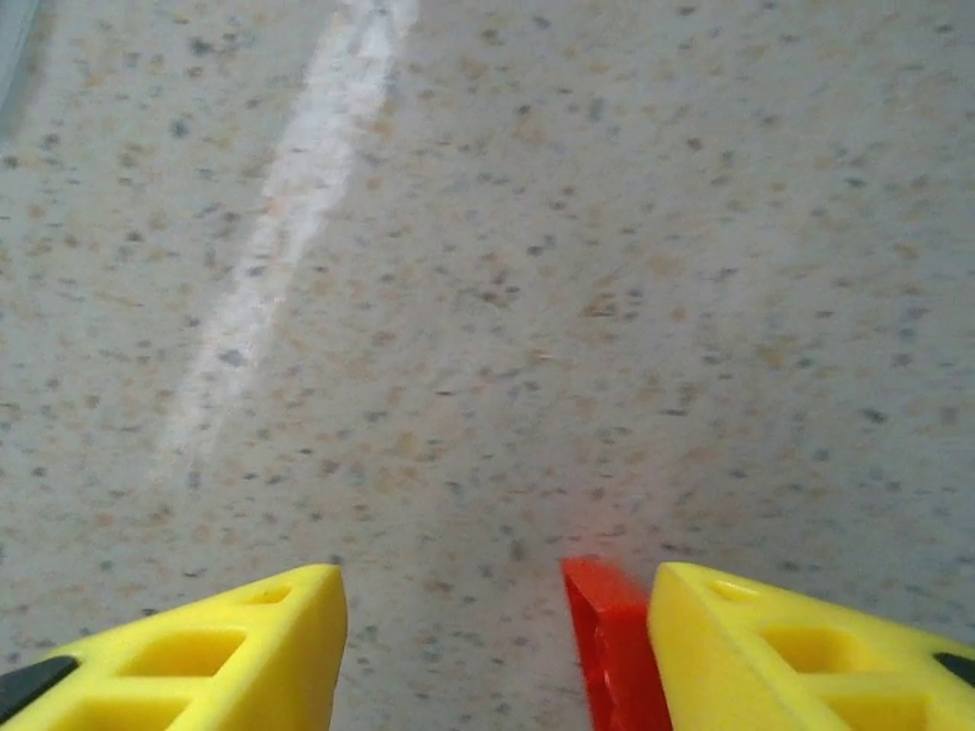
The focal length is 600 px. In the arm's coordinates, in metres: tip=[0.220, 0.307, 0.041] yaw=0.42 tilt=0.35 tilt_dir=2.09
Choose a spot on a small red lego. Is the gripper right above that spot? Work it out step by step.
Small red lego: at (613, 655)
Spot straight below the gripper: (503, 517)
Gap right in the picture ≈ 0.018 m
Gap up in the picture ≈ -0.010 m
Picture right, in the arm's axes = (cos(yaw), sin(yaw)) = (cos(0.42), sin(0.42)) = (0.913, 0.408)
Picture up, in the arm's axes = (-sin(yaw), cos(yaw)) = (-0.408, 0.913)
Move = gap right · picture right + gap up · picture up = 0.018 · (0.913, 0.408) + (-0.010) · (-0.408, 0.913) = (0.021, -0.002) m
Goal = tip + move = (0.220, 0.307) + (0.021, -0.002) = (0.241, 0.305) m
Length of the move = √(0.021² + (-0.002)²) = 0.021 m
Lined up (within 0.02 m)? 0.021 ≥ 0.02, so no
